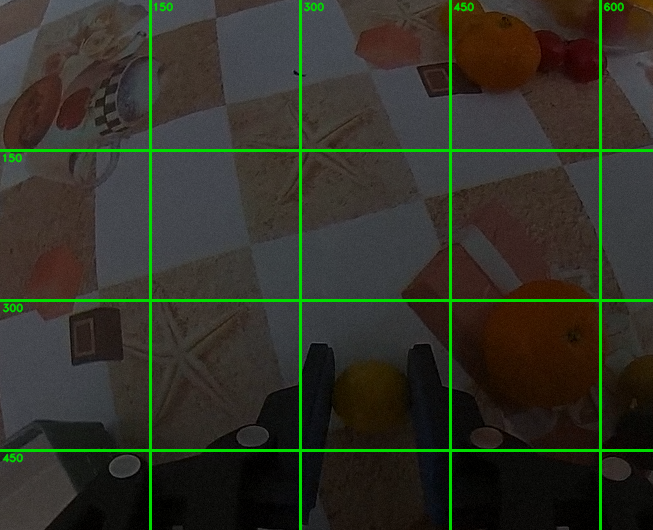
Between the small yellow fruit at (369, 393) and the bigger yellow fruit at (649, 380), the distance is 8.9 centimeters.
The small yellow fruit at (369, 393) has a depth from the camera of 11.2 centimeters.
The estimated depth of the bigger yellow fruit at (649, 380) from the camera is 10.0 centimeters.
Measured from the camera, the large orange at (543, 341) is 9.9 centimeters away.
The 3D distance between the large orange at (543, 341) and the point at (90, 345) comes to 14.8 centimeters.
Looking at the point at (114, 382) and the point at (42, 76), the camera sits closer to the point at (114, 382).
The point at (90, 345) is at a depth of 13.5 centimeters.
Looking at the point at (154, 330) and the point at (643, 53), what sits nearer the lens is the point at (154, 330).
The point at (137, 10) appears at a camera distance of 19.4 centimeters.
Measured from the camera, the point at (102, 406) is 12.8 centimeters away.
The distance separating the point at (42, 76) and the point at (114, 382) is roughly 17.9 centimeters.
